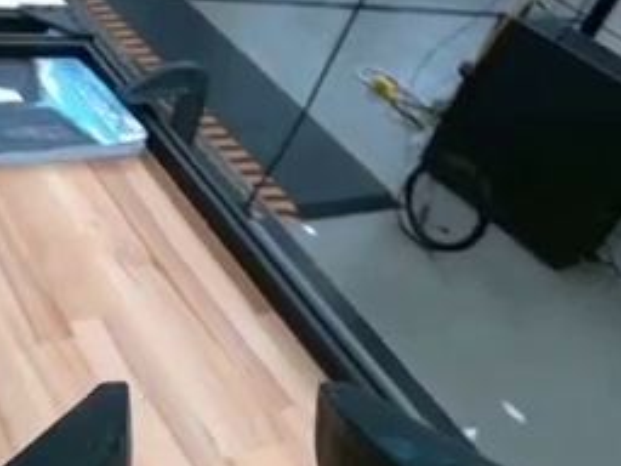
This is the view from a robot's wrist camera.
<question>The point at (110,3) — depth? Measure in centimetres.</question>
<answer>301.8 centimetres</answer>
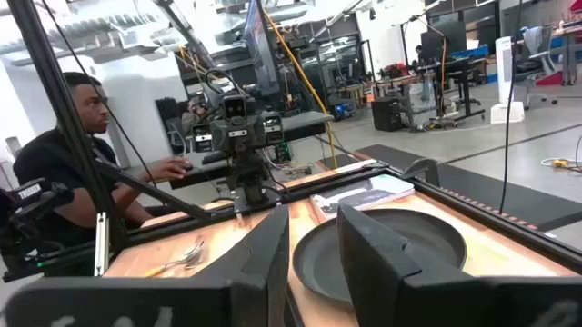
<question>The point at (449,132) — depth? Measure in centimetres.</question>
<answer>433.8 centimetres</answer>
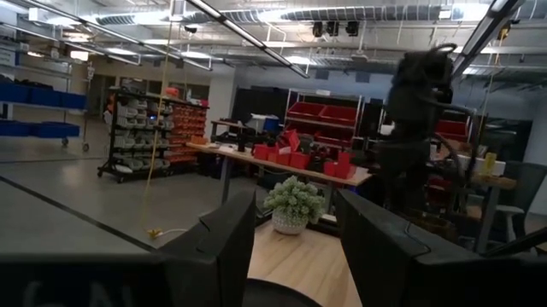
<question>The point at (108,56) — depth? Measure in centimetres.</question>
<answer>550.2 centimetres</answer>
